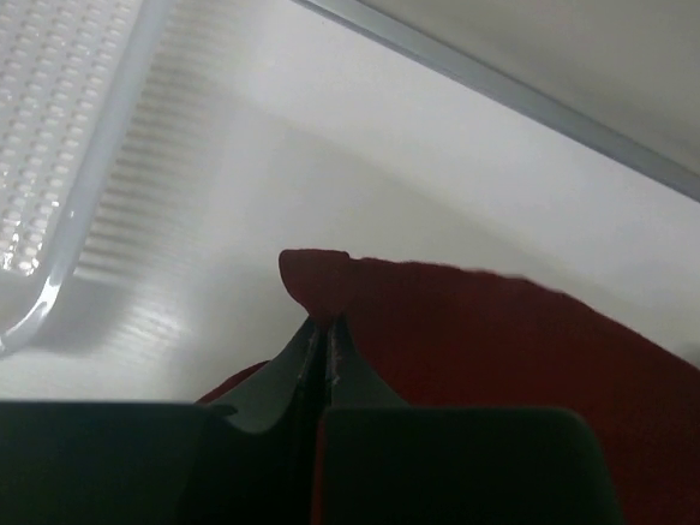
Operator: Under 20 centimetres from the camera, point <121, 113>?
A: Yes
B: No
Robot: B
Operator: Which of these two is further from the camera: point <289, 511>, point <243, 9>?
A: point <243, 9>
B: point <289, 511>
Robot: A
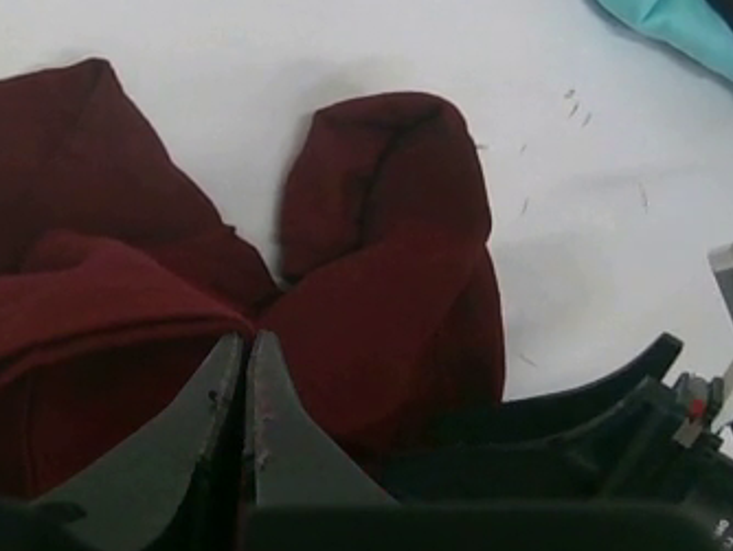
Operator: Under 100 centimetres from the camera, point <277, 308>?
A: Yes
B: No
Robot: A
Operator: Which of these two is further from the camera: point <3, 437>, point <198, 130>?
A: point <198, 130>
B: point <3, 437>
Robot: A
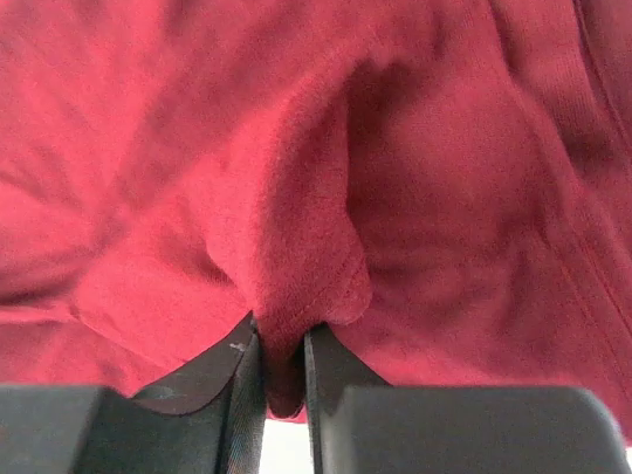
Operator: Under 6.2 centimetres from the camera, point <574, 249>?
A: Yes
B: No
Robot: B
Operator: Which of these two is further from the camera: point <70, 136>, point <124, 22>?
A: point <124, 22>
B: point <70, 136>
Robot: B
